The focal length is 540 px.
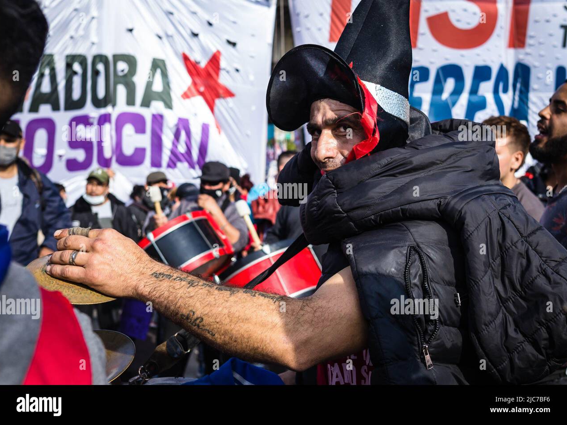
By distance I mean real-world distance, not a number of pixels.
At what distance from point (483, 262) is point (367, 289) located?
33 centimetres

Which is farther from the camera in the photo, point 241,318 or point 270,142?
point 270,142

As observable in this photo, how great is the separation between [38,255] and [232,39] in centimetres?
432

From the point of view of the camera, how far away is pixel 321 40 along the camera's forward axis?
7637 mm

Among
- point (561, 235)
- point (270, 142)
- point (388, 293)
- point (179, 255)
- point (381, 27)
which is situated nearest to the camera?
point (388, 293)

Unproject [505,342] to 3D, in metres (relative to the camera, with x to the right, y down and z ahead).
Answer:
(0.62, 0.36, 1.52)

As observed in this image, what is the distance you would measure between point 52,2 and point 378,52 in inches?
272

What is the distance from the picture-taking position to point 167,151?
7.75m

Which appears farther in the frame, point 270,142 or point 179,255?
point 270,142

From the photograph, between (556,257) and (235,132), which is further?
(235,132)

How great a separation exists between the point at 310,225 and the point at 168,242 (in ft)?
8.52

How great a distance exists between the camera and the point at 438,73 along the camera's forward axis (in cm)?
773

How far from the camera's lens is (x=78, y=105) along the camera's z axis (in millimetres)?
7550

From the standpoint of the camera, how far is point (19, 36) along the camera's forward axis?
34.4 inches

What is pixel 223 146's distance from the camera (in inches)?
313

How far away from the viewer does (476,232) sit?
1.54 m

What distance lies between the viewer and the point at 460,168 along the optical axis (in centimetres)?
172

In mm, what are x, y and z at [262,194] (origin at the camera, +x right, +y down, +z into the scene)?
(-236, -204, 5992)

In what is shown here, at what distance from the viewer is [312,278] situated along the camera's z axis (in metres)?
3.23

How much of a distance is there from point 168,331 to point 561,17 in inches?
268

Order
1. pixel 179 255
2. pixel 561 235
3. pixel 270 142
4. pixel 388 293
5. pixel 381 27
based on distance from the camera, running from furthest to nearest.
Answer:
pixel 270 142, pixel 179 255, pixel 561 235, pixel 381 27, pixel 388 293

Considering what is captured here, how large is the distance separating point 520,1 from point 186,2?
4848 millimetres

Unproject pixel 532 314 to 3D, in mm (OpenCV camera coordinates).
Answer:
(701, 287, 1528)
